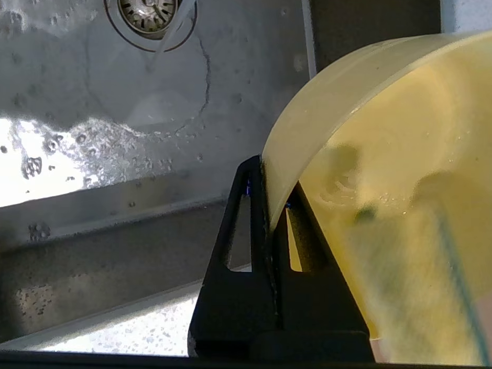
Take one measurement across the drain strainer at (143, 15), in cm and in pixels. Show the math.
Physical span ≈ 6.5 cm
Endpoints: (121, 15), (173, 15)
Apparent span = 173 - 121 = 52 px
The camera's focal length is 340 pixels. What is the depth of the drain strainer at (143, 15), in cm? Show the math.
Distance from the camera = focal length · physical span / apparent span = 340 · 6.5 / 52 = 42.5 cm
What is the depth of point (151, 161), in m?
0.45
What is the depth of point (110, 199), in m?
0.43
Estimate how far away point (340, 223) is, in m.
0.17
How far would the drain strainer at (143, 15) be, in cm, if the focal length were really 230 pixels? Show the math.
Distance from the camera = focal length · physical span / apparent span = 230 · 6.5 / 52 = 28.8 cm
